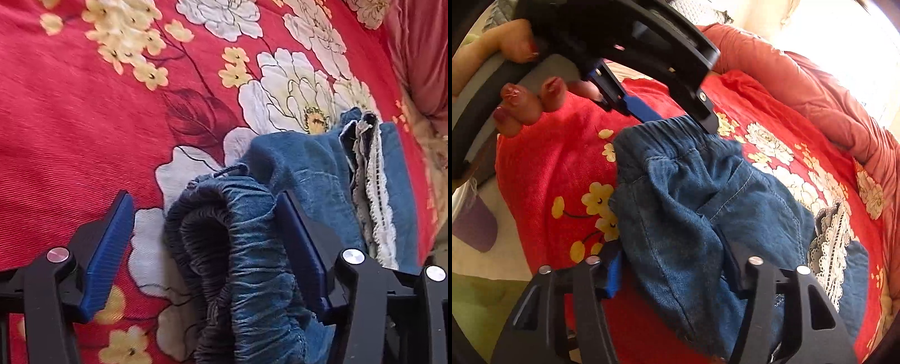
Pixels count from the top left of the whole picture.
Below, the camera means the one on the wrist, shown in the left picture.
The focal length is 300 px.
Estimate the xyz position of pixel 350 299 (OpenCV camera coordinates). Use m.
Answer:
(0.033, 0.032, 0.070)

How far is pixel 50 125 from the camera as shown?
0.11 meters

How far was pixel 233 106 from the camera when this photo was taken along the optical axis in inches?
7.91

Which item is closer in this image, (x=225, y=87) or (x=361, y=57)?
(x=225, y=87)

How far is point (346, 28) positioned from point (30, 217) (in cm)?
55.8

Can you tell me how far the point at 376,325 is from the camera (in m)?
0.06

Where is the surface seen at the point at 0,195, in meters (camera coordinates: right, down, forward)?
(-0.083, 0.009, 0.090)

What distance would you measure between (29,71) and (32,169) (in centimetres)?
4.9

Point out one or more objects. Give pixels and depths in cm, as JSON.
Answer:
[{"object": "elastic gathered waistband", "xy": [243, 267], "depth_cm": 11.4}]

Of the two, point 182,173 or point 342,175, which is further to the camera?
point 342,175

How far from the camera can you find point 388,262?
241 mm

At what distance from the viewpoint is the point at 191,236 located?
13.5 centimetres

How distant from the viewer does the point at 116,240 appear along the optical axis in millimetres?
96

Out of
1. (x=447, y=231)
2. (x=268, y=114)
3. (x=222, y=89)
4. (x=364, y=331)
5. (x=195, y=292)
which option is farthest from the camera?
(x=447, y=231)

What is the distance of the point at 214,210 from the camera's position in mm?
129

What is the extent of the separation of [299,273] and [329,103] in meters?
0.26

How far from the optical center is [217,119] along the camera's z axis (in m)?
0.19

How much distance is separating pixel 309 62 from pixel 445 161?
86.1 cm
